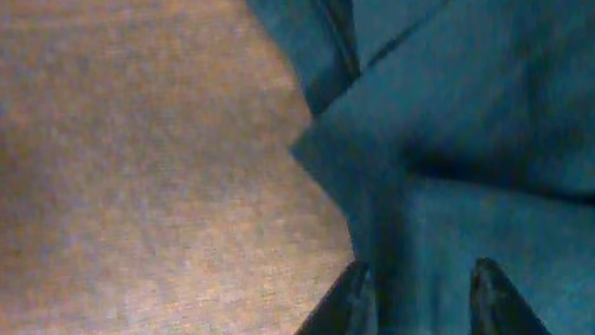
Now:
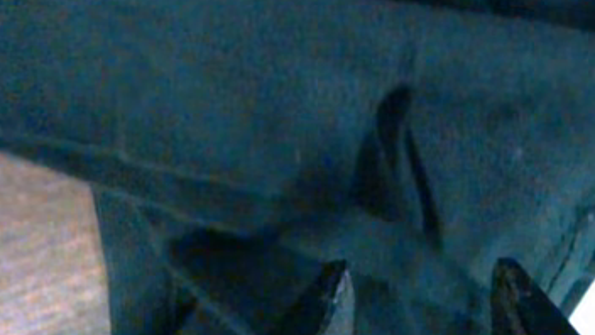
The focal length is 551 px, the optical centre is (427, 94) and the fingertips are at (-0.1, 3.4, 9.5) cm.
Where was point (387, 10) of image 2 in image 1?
out of view
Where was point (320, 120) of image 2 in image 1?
[566, 315]
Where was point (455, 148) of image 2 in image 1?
out of view
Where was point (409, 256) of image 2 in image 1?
out of view
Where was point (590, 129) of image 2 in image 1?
out of view
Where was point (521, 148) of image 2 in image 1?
out of view
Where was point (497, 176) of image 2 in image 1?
out of view
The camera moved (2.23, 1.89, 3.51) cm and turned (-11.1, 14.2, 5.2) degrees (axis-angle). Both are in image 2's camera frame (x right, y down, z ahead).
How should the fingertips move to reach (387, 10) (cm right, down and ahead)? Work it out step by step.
Same point in image 1: out of view, so can't triangulate
Depth by eye ≈ 12.1 cm
Right of the camera = (x - centre x) × depth / focal length = (387 - 427) × 12.1 / 551 = -0.9 cm
Down from the camera = (y - centre y) × depth / focal length = (10 - 94) × 12.1 / 551 = -1.8 cm
From the fingertips = (right, down, depth) - fingertips = (-0.9, -1.8, 12.1) - (-0.1, 3.4, 9.5) = (-0.8, -5.2, 2.6) cm
Between the fingers? no
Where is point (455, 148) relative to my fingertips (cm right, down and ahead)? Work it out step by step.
Same point in image 1: out of view, so can't triangulate
Depth by eye ≈ 12.7 cm
Right of the camera = (x - centre x) × depth / focal length = (455 - 427) × 12.7 / 551 = 0.6 cm
Down from the camera = (y - centre y) × depth / focal length = (148 - 94) × 12.7 / 551 = 1.2 cm
From the fingertips = (right, down, depth) - fingertips = (0.6, 1.2, 12.7) - (-0.1, 3.4, 9.5) = (0.7, -2.2, 3.2) cm
Between the fingers? no
